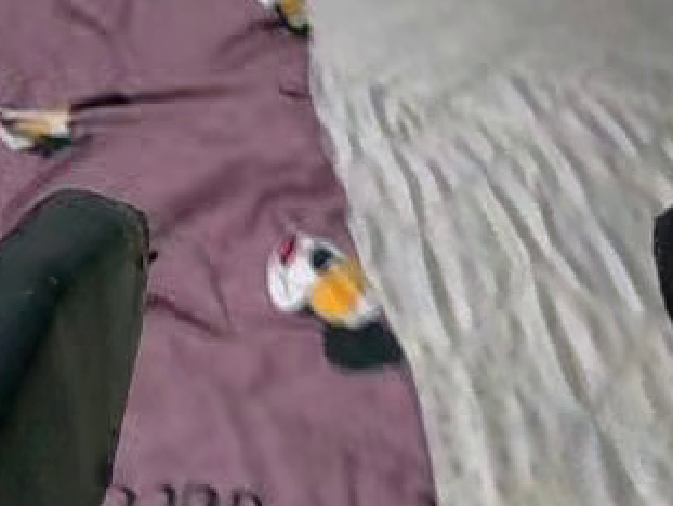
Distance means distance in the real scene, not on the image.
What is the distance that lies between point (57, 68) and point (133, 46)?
0.248 feet

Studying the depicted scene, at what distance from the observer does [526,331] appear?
594 mm

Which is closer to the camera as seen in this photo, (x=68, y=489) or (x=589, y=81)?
(x=68, y=489)

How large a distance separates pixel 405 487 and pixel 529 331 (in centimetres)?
16.3

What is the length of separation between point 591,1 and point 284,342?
2.105 feet

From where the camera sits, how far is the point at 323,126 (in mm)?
790

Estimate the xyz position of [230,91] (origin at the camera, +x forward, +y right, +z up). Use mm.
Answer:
(780, -94, 144)

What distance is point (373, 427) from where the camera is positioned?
20.04 inches

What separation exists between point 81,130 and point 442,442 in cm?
40.4

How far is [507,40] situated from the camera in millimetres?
916

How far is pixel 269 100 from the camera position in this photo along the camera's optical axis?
30.02 inches

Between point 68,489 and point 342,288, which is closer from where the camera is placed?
point 68,489

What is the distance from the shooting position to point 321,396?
524 millimetres

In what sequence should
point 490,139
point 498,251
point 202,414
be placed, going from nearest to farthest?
point 202,414 < point 498,251 < point 490,139

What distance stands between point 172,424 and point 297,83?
41.8 centimetres

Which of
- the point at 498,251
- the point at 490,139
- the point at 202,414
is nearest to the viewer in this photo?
the point at 202,414

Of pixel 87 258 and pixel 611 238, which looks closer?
pixel 87 258

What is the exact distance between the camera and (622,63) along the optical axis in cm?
87.2

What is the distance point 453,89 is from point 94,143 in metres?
0.34

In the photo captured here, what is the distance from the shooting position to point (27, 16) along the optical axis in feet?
2.96

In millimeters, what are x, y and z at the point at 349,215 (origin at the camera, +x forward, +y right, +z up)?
(689, 11, 30)

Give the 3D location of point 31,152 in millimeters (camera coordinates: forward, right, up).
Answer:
(717, -248, 83)

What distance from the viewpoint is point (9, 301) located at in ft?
0.24
